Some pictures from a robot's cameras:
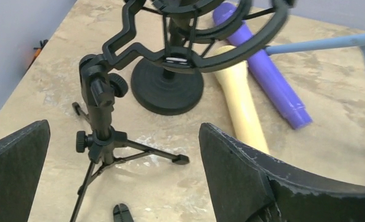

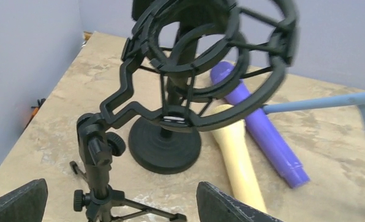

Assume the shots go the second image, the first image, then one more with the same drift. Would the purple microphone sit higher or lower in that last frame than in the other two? higher
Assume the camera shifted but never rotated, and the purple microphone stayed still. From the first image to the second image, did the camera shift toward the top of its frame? yes
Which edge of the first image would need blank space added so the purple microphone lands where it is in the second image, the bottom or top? top
